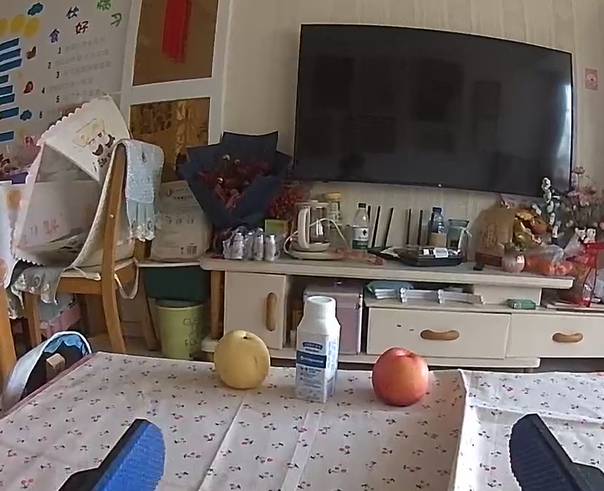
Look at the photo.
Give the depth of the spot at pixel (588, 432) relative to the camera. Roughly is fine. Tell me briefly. The distance between the lens and the spot at pixel (588, 432) is 44 centimeters.
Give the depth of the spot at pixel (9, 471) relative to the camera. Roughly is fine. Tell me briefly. The distance between the lens and the spot at pixel (9, 471) is 35 centimeters.
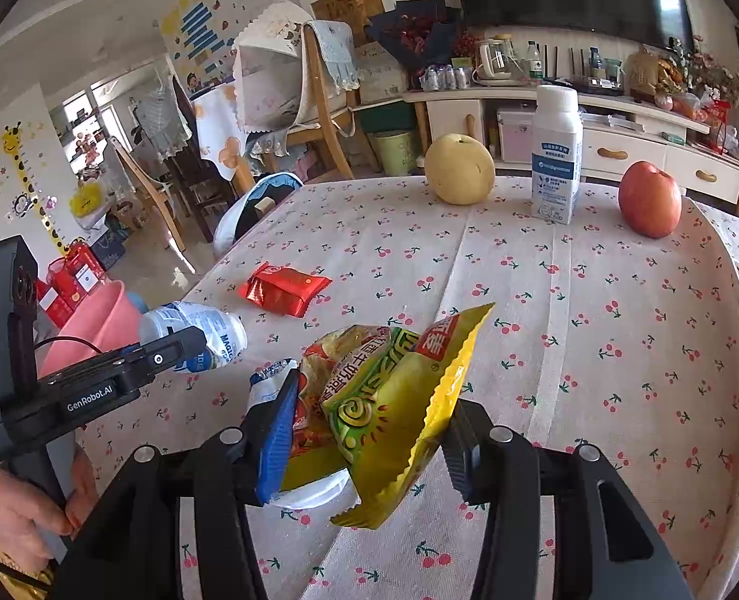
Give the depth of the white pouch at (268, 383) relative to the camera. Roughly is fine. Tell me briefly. The distance between the lens and the white pouch at (268, 383) is 18 centimeters.
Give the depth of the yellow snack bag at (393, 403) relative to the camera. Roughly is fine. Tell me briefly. The distance between the lens and the yellow snack bag at (393, 403) is 8 centimeters.
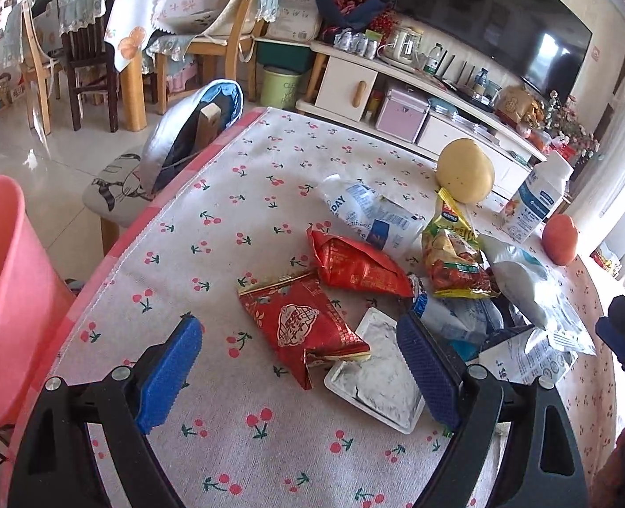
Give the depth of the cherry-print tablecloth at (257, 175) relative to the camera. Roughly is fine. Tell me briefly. The distance between the lens and the cherry-print tablecloth at (257, 175) is 24 centimeters.
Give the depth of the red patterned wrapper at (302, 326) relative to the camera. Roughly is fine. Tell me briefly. The distance between the lens and the red patterned wrapper at (302, 326) is 13 centimeters.
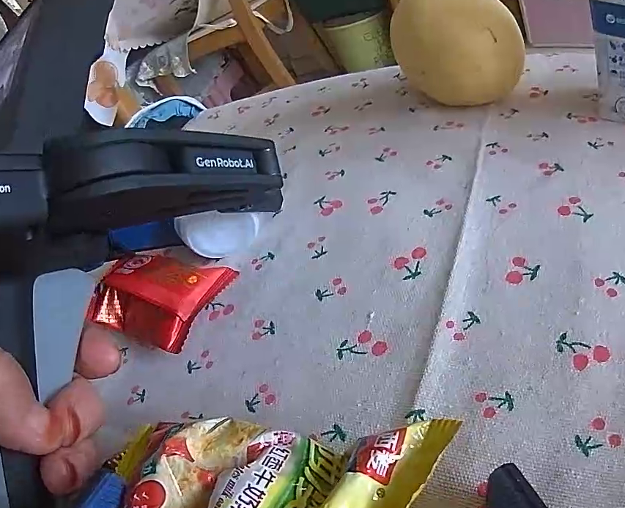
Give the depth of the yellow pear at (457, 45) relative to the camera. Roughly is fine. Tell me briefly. The distance between the lens and the yellow pear at (457, 45) is 22 centimeters.
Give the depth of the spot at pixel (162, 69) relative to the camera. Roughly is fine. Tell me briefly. The distance between the lens and the spot at pixel (162, 69) is 133 centimeters.
